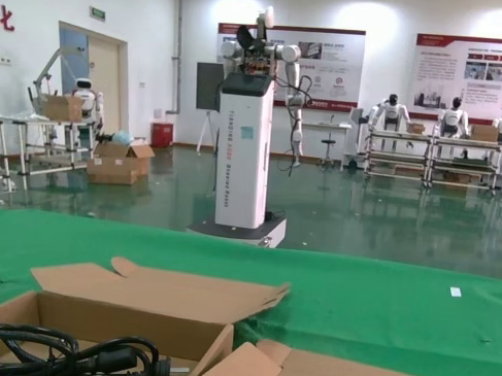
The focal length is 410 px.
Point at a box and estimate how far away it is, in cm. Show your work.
Position in the image: (115, 164)
Edges: (88, 162), (149, 165)
Span in pixels = √((149 − 88)² + (165 − 162)²) = 61 px
Actual span ≈ 71.8 cm
Depth = focal length × actual span / span in pixels = 410 × 71.8 / 61 = 482.6 cm
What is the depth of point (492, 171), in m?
5.785
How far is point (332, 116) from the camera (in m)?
6.653
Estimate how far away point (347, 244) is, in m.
3.393
